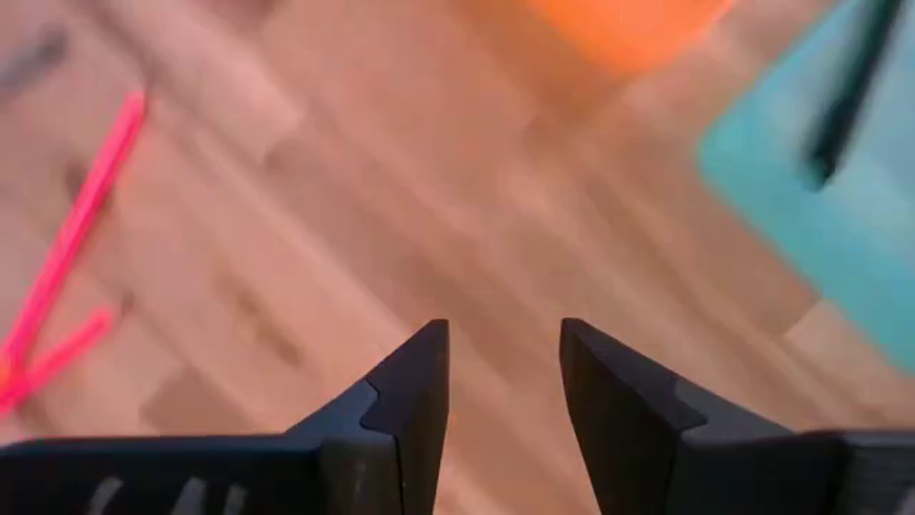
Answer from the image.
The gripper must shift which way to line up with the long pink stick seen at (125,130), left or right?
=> Left, as far as I can tell.
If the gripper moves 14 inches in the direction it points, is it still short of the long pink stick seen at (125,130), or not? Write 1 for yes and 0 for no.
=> 0
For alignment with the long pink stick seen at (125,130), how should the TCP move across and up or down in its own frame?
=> Move 7.4 inches left and 1.3 inches up.
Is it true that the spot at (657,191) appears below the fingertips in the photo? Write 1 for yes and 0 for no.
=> 0.
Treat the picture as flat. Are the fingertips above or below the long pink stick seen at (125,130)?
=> In the picture, the fingertips are below the long pink stick seen at (125,130).
